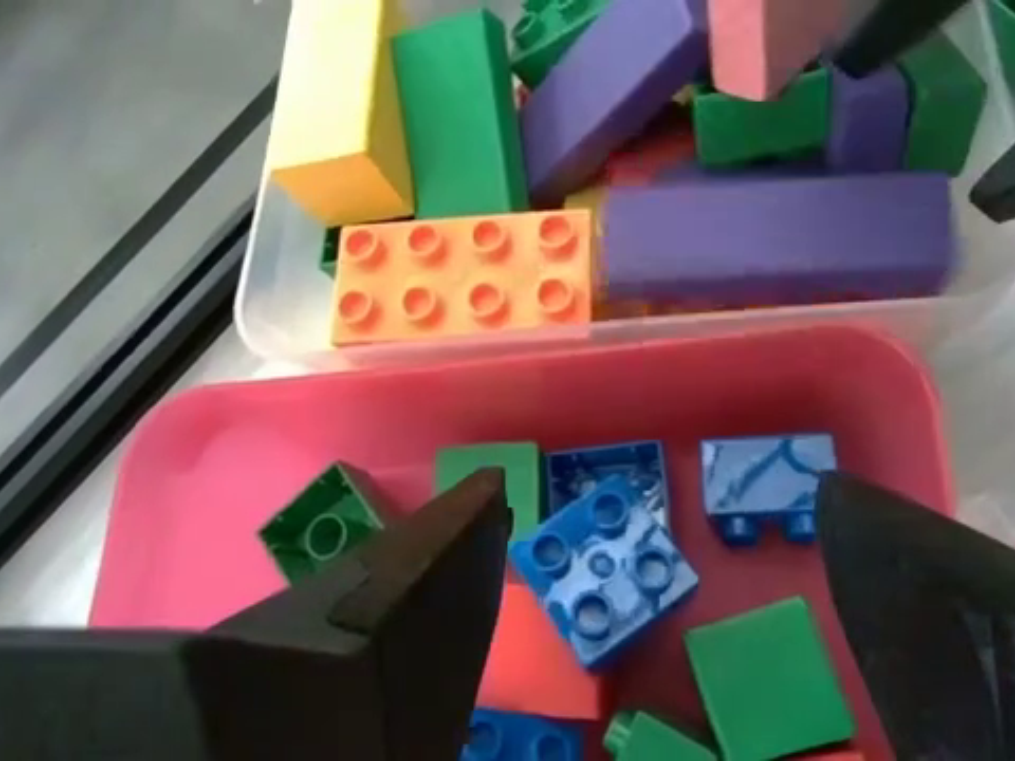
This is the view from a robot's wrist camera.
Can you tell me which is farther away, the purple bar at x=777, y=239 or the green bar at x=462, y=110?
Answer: the green bar
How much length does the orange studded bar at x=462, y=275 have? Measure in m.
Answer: 0.064 m
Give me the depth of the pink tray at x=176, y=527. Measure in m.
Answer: 0.176 m
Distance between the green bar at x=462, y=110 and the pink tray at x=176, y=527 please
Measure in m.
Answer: 0.134 m
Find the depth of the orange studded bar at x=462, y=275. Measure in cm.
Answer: 16.4 cm
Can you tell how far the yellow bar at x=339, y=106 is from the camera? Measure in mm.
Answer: 180 mm
